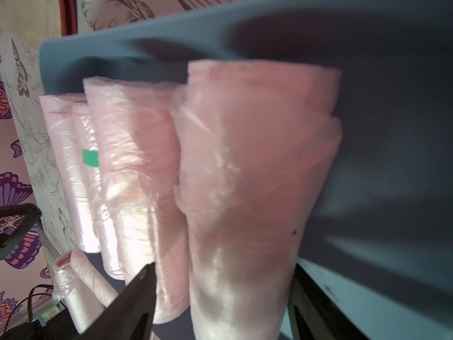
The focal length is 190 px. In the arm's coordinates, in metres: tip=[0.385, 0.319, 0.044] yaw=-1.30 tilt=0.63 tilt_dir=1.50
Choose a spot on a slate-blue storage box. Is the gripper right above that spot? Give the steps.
Slate-blue storage box: pixel (394, 117)
Spot straight below the gripper: (251, 241)
Error right in the picture ~ 0.054 m
Error up in the picture ~ 0.072 m
Picture right, in the arm's axes = (cos(yaw), sin(yaw)) = (cos(-1.30), sin(-1.30)) = (0.267, -0.964)
Picture up, in the arm's axes = (-sin(yaw), cos(yaw)) = (0.964, 0.267)
Move = error right * picture right + error up * picture up = 0.054 * (0.267, -0.964) + 0.072 * (0.964, 0.267) = (0.084, -0.033) m
New position = tip + move = (0.385, 0.319) + (0.084, -0.033) = (0.469, 0.286) m
Length of the move = sqrt(0.084**2 + (-0.033)**2) = 0.090 m
Lined up (within 0.02 m)? 0.090 >= 0.02, so no
